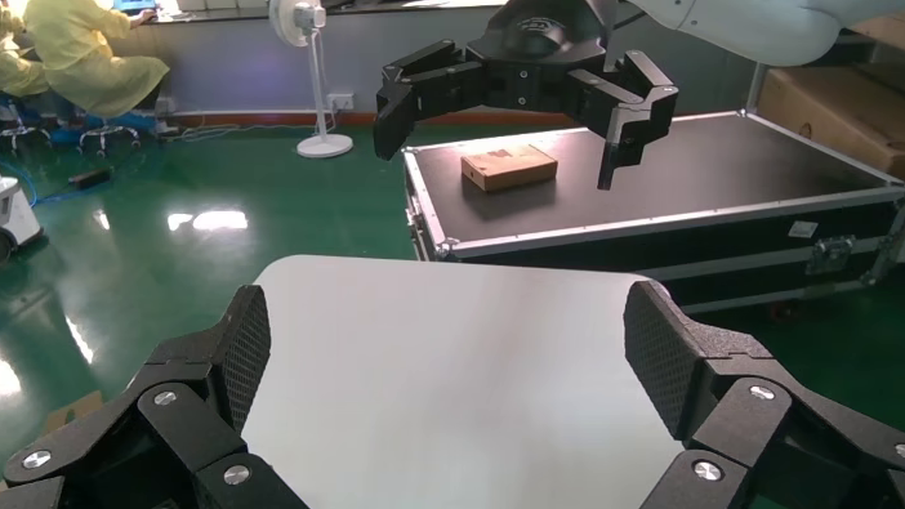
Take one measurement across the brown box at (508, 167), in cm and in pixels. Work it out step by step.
Actual span ≈ 26.6 cm
Edges: (466, 176), (553, 159)
Span in the image = √((553 - 466)² + (176 - 159)²) = 89 px
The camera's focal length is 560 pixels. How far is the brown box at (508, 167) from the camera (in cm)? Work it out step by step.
Distance from the camera = focal length · actual span / span in the image = 560 · 26.6 / 89 = 167.4 cm
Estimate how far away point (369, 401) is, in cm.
62.7
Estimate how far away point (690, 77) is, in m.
3.09
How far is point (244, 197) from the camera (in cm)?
294.9
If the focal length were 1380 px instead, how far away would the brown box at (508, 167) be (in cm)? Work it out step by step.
Distance from the camera = focal length · actual span / span in the image = 1380 · 26.6 / 89 = 412.4 cm
